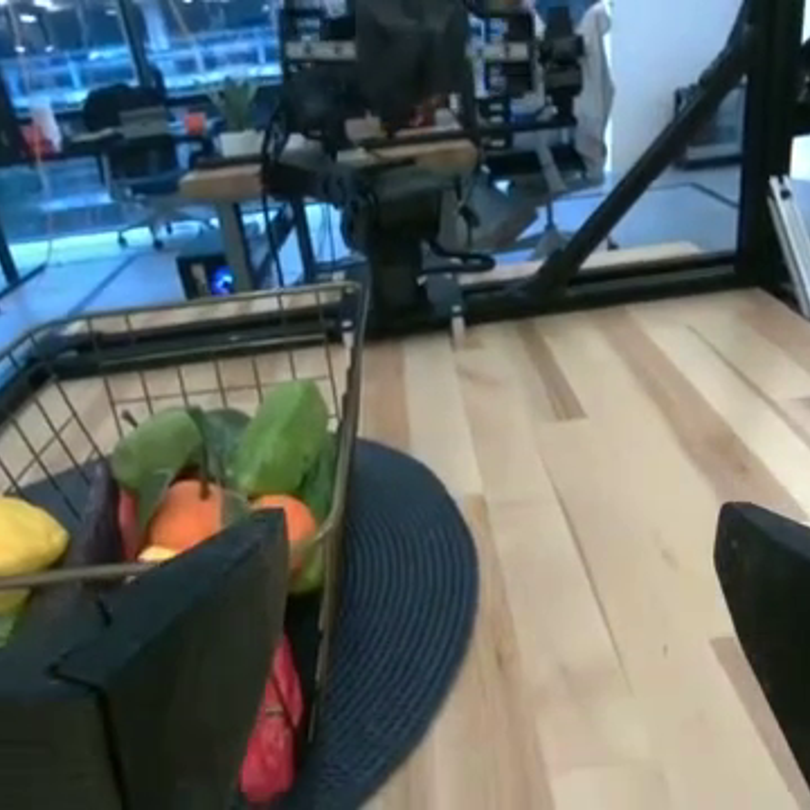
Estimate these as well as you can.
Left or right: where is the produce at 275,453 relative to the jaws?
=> Left.
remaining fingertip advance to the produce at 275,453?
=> Roughly 264 mm.
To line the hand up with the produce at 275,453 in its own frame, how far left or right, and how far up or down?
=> Left: 96 mm, down: 99 mm.
